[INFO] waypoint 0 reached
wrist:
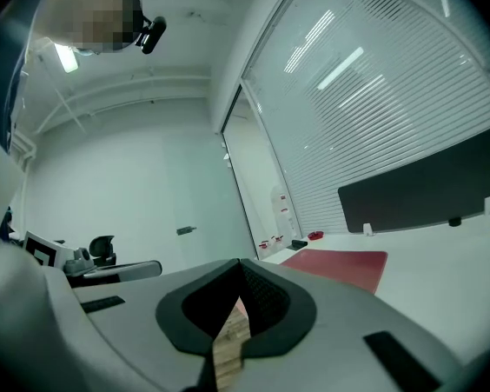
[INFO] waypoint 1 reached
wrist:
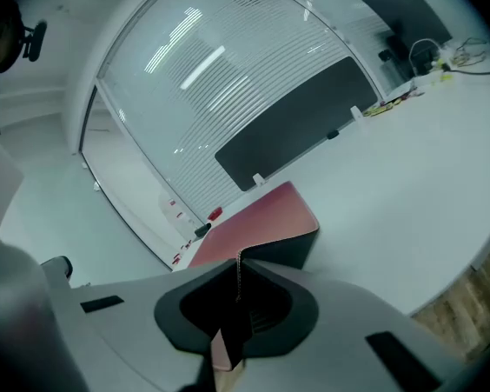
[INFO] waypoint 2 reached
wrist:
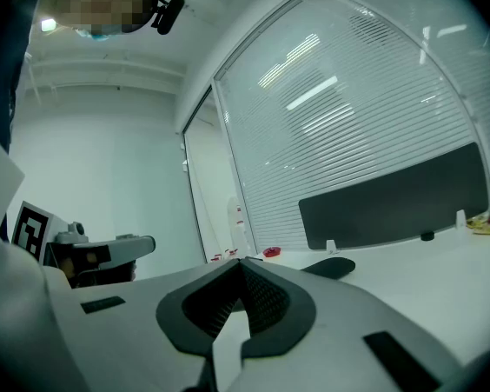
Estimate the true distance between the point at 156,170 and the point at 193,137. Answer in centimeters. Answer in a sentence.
They're about 105.4 cm apart.
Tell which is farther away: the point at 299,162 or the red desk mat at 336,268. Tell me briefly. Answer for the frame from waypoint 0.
The point at 299,162, by depth.
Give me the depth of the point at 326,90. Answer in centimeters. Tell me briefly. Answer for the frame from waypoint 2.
44.8 cm, roughly.
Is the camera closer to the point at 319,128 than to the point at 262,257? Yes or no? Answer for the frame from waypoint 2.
Yes.
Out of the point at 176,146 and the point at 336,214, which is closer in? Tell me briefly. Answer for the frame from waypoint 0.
Looks like the point at 336,214.
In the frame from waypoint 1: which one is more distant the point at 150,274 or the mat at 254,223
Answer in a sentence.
The point at 150,274 sits farther back.
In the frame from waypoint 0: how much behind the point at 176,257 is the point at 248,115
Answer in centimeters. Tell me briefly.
by 133.3 cm
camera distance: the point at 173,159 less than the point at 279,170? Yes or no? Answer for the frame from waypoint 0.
No.
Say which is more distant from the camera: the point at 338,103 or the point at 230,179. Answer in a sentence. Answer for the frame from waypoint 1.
The point at 230,179 is further.
